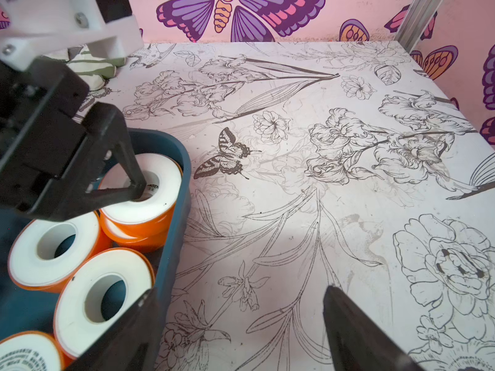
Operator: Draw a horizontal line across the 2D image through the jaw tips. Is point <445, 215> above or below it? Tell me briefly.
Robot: Point <445, 215> appears above the jaw tips in the 2D image.
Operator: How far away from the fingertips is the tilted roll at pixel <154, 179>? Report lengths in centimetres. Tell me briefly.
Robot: The gap is 13 centimeters.
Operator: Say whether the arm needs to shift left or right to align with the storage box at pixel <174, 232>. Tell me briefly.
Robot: Left!
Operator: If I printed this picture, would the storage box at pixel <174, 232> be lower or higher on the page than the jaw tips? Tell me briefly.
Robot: In the picture, the storage box at pixel <174, 232> appears higher than the jaw tips.
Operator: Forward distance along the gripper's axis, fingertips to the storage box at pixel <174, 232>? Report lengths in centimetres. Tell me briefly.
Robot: 6 centimeters forward.
